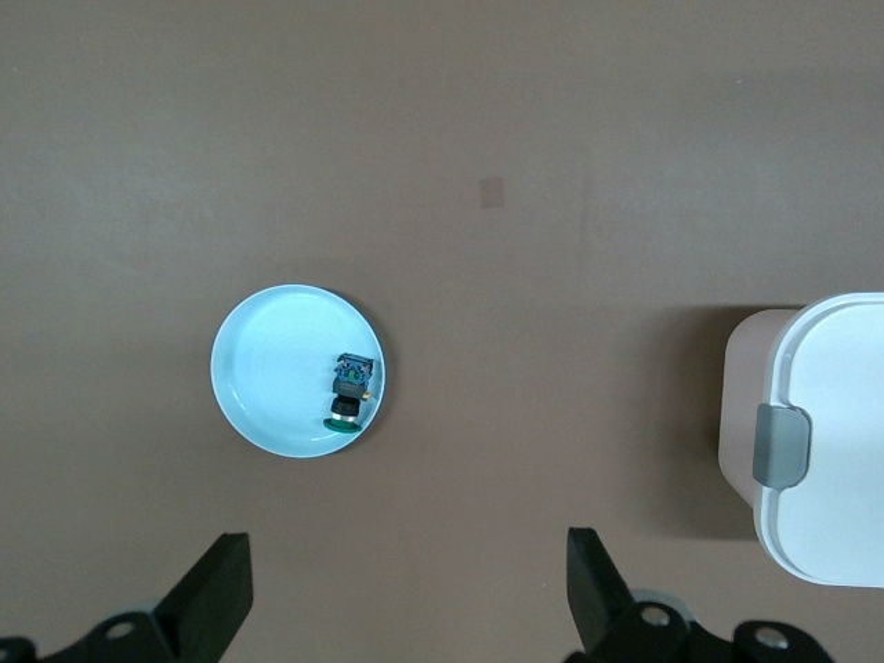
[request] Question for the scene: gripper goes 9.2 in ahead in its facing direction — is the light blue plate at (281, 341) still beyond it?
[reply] yes
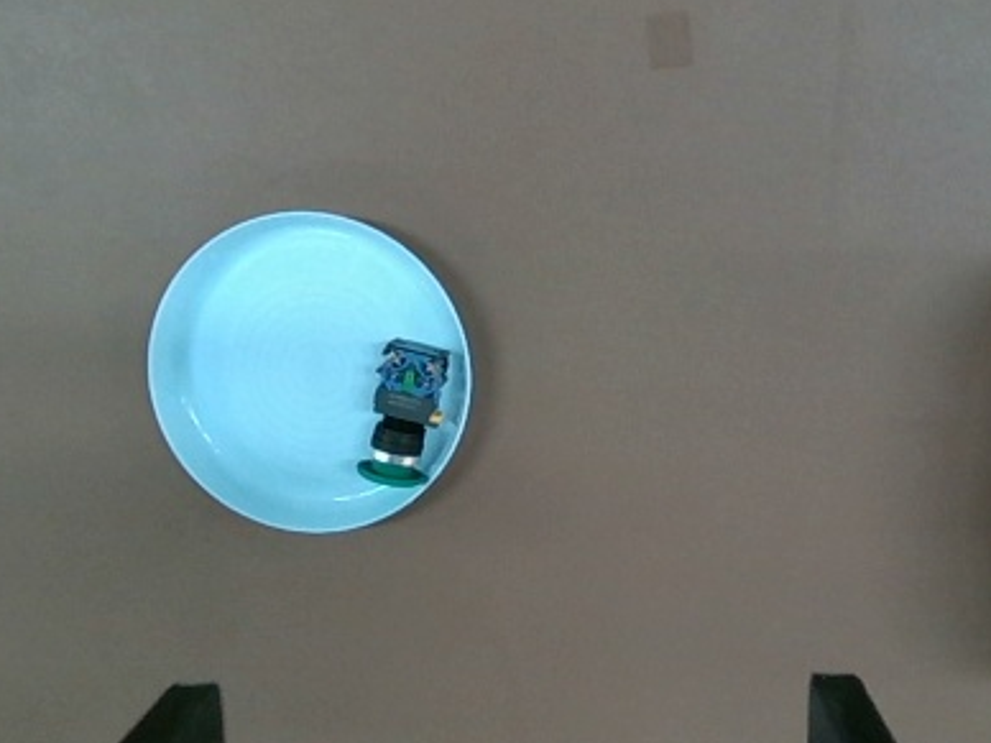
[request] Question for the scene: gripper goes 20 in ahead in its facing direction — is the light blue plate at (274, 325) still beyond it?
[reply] no
